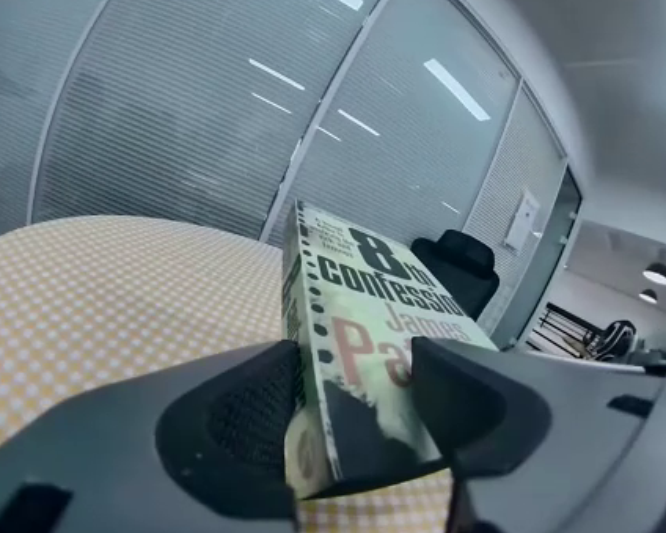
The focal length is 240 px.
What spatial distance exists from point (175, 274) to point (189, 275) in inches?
1.11

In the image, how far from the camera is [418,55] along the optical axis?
0.84 m

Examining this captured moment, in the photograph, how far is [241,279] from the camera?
519mm

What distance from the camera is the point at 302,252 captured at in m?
0.14

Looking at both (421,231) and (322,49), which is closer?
(322,49)

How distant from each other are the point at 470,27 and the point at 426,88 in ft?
1.95

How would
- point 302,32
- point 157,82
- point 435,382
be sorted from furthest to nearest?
1. point 302,32
2. point 157,82
3. point 435,382

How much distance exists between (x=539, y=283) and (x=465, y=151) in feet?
7.17

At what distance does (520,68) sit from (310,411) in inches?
82.30

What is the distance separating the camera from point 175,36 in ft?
1.82

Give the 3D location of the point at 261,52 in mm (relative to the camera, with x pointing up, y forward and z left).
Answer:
(825, 687, 300)

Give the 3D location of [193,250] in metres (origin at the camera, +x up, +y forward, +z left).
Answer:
(0.029, 0.523, 0.330)

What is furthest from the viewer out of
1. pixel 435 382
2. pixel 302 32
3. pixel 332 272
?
pixel 302 32

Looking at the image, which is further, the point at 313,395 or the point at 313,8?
the point at 313,8

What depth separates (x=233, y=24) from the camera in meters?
0.60

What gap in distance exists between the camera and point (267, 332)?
39.4cm

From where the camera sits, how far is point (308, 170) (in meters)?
0.96

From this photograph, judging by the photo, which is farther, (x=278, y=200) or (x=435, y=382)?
(x=278, y=200)

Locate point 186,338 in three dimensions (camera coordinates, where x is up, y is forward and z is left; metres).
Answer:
(-0.102, 0.294, 0.196)

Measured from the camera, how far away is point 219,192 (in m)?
0.89

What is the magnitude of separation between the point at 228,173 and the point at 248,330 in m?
0.74

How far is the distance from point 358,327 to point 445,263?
118.5 centimetres

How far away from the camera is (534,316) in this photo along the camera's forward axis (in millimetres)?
2338
